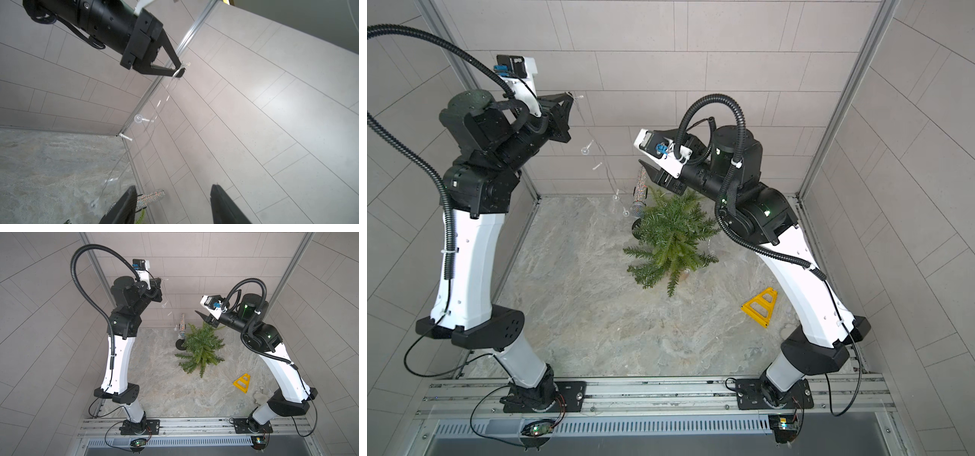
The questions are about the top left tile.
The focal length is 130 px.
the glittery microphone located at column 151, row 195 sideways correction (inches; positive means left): +3.4
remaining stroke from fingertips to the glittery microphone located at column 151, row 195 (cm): 23.5
